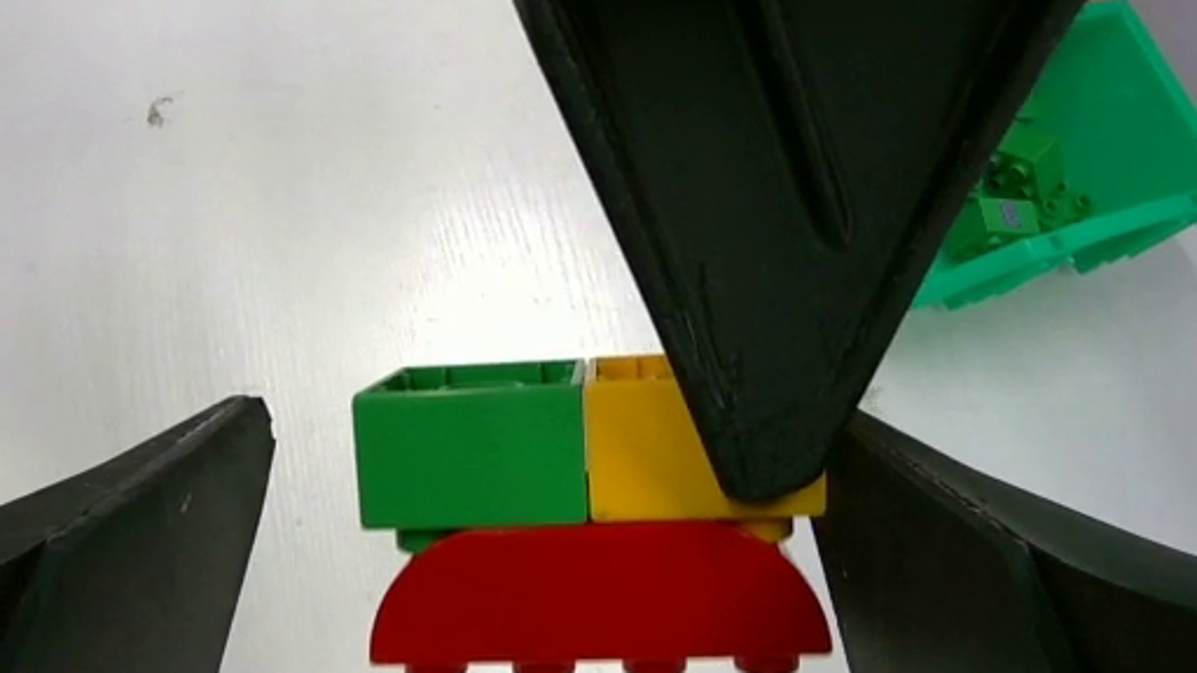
Width of the green brick at (461,445) greater than 2 cm?
(1) No
(2) Yes
(2) Yes

What's the depth of the green brick at (461,445) in this frame?
(1) 7.4 cm
(2) 12.7 cm
(2) 12.7 cm

